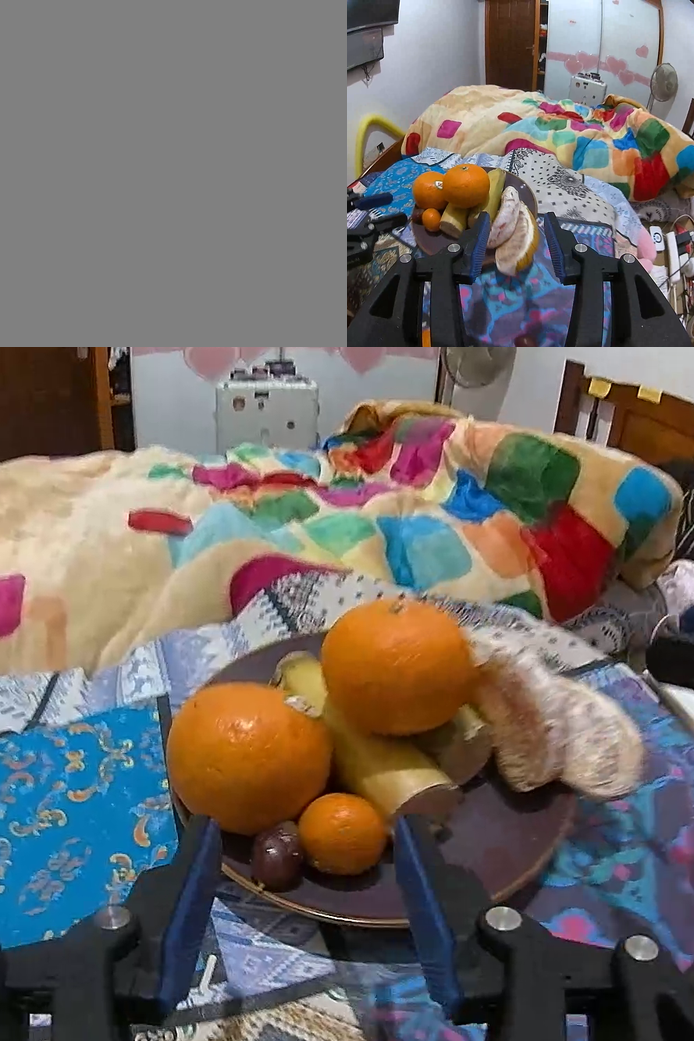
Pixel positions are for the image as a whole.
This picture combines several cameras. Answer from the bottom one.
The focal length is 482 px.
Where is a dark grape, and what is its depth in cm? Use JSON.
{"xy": [278, 855], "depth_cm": 16.7}
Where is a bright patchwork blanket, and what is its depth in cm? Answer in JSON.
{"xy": [308, 544], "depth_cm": 52.5}
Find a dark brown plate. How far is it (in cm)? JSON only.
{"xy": [511, 850], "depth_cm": 18.2}
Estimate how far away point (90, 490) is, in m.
0.651
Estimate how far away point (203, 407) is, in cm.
163.5
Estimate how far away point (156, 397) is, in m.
1.552
